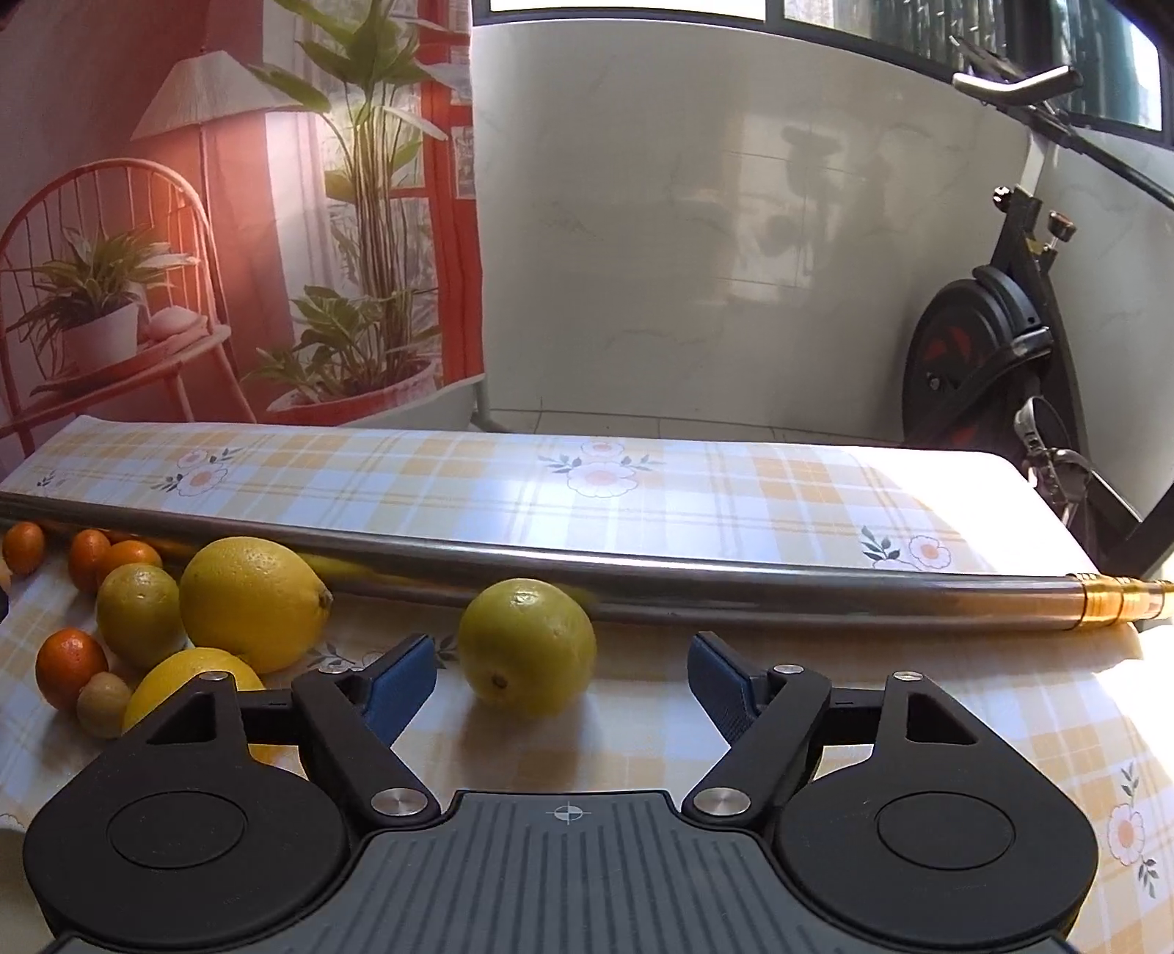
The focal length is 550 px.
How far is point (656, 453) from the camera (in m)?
0.335
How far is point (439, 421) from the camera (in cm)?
112.4
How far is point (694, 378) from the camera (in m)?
1.301
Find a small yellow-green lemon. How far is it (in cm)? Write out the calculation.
Pixel: (527, 646)
Edges: (459, 621), (593, 672)
Apparent size = √((593 - 459)² + (672 - 621)²) = 143 px
True size ≈ 4.7 cm
Distance from the camera = focal length × true size / apparent size = 550 × 4.7 / 143 = 18.1 cm
